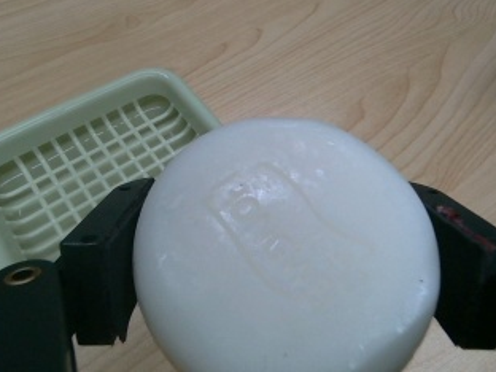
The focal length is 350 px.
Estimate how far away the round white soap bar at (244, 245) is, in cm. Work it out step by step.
Real span ≈ 6.1 cm
Opposite edges: (135, 245), (434, 245)
Span in the image = 434 − 135 = 299 px
Distance = focal length × real span ÷ span in the image = 350 × 6.1 ÷ 299 = 7.1 cm
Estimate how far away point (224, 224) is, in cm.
6.9
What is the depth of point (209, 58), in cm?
25.0
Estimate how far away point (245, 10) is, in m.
0.279
